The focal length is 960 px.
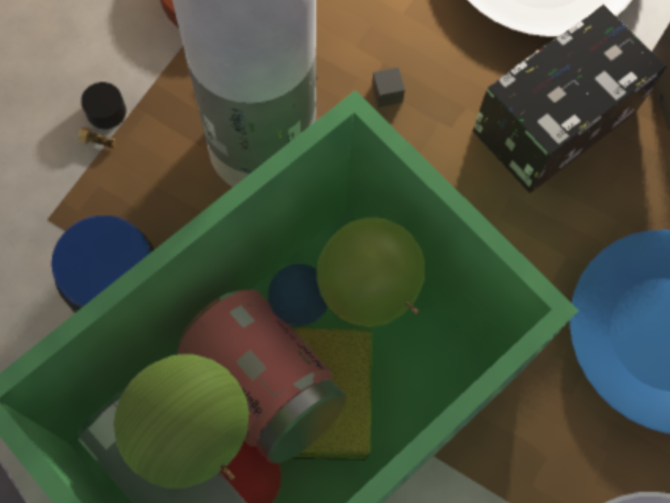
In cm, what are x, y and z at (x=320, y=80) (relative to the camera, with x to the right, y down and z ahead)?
(-1.3, -14.5, 82.1)

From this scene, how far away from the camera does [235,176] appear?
76.2cm

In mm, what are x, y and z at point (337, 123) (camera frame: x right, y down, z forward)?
(2, -82, 618)

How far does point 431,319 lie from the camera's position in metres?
0.749

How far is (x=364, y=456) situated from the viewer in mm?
692

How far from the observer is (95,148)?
0.796 meters

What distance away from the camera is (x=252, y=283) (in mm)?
745

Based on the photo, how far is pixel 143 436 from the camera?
21.19 inches

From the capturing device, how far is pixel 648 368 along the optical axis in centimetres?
73.8

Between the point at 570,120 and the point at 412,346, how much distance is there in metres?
0.210

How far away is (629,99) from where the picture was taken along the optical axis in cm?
75.4

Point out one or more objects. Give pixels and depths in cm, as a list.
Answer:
- bottle (246, 22): 55.9 cm
- ball (296, 296): 64.0 cm
